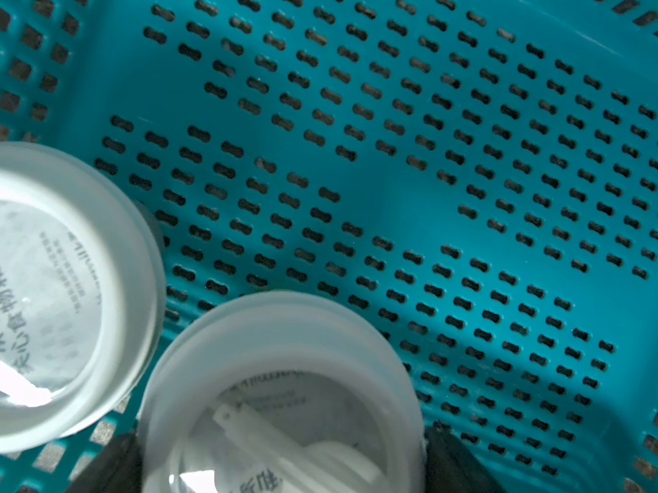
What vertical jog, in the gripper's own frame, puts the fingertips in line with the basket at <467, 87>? up 5.5 centimetres
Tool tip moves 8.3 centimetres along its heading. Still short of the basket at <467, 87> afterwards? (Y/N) Y
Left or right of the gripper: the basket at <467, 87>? right
